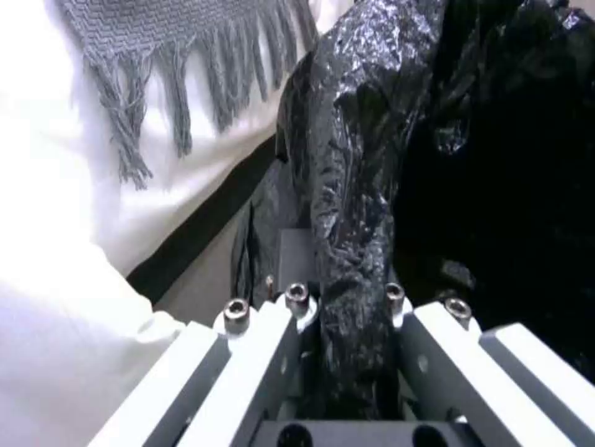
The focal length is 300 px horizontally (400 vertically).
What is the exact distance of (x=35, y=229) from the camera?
208 mm

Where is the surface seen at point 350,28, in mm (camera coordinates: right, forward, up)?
(20, 110, 53)

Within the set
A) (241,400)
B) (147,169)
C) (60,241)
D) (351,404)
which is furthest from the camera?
(147,169)

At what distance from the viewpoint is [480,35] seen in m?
0.16

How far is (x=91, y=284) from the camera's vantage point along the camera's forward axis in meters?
0.22

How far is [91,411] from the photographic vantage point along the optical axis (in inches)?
9.25

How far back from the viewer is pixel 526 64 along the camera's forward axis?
0.16 meters

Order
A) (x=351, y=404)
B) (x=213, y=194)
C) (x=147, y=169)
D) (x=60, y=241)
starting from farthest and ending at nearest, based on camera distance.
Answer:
(x=213, y=194), (x=147, y=169), (x=60, y=241), (x=351, y=404)

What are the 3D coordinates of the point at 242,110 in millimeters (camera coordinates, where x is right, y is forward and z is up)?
(-75, 428, 120)

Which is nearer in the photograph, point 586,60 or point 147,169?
point 586,60

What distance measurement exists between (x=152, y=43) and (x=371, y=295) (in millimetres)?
323

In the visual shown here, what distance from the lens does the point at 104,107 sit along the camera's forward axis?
27.8cm

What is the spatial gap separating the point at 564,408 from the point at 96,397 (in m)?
0.28

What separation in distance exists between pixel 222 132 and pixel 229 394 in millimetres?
364

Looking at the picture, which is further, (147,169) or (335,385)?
(147,169)

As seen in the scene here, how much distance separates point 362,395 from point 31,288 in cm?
22.4

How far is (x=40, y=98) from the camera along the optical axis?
24.1cm

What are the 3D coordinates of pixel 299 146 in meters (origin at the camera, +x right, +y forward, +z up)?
(0.001, 0.128, 0.024)

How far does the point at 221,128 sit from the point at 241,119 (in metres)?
0.04

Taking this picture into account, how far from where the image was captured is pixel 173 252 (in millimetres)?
410

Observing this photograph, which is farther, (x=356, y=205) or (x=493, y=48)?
(x=493, y=48)

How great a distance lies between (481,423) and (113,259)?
331mm

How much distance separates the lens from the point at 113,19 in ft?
0.93
